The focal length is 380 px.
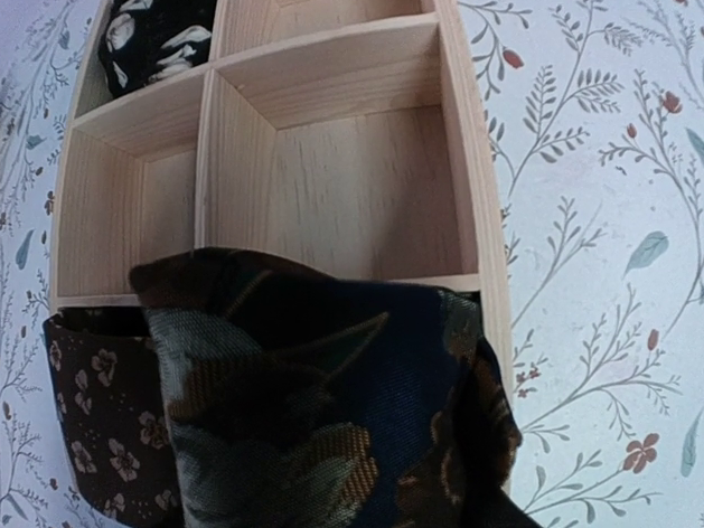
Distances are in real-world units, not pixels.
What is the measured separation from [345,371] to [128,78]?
138mm

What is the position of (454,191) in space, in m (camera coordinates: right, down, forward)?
(0.038, -0.026, 0.135)

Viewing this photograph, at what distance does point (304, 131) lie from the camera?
156 mm

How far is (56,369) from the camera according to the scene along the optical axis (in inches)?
3.40

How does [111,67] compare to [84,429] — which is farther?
[111,67]

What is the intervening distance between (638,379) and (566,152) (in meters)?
0.096

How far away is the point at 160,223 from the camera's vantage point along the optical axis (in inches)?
6.45

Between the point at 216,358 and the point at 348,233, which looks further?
the point at 348,233

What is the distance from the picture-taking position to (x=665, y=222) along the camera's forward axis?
12.0cm

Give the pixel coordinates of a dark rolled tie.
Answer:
(318, 420)

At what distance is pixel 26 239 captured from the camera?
0.201 m

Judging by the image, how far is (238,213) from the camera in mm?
121

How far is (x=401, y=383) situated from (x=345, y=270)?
9.8 centimetres

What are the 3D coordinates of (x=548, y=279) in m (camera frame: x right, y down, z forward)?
(0.074, 0.006, 0.130)

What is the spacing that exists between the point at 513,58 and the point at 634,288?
0.108 meters

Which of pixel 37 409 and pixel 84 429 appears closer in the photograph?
pixel 84 429

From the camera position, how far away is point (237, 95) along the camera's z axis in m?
0.124

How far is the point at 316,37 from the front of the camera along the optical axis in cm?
10.2
